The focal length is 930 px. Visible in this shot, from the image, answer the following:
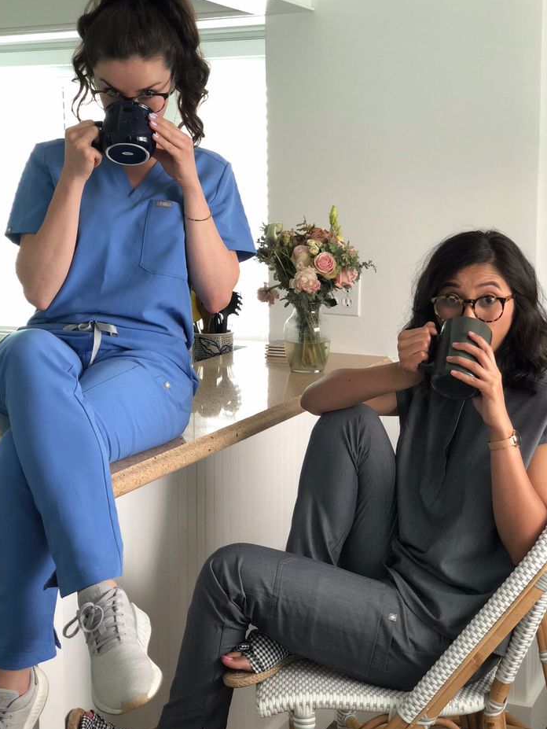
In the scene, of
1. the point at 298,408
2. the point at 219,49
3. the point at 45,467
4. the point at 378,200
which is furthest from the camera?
the point at 219,49

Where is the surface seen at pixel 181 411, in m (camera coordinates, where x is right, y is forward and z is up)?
(-0.15, 1.51, -0.08)

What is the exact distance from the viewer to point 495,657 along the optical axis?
1.38m

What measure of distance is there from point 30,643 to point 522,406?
819mm

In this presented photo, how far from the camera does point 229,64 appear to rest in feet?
10.00

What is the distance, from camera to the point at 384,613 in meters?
1.39

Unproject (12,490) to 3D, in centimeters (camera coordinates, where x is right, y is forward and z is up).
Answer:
(-33, 116, -16)

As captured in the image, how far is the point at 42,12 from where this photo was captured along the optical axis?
9.92ft

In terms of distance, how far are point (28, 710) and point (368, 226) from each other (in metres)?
1.52

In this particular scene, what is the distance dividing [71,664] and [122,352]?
490 millimetres

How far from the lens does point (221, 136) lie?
123 inches

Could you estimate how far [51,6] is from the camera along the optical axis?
2980 mm

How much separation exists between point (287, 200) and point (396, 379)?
3.47 feet

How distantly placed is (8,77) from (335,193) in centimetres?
186

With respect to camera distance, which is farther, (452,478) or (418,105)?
(418,105)

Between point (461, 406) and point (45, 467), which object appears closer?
point (45, 467)

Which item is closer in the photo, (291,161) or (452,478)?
(452,478)

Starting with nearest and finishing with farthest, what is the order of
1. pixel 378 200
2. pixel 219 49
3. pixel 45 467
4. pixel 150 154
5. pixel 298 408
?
pixel 45 467
pixel 150 154
pixel 298 408
pixel 378 200
pixel 219 49

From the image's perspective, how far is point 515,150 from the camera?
217 cm

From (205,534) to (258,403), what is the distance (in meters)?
0.29

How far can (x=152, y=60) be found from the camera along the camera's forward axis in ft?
4.80

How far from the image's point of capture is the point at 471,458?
1492 mm

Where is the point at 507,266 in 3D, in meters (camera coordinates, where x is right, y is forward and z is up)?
(0.38, 1.49, 0.16)
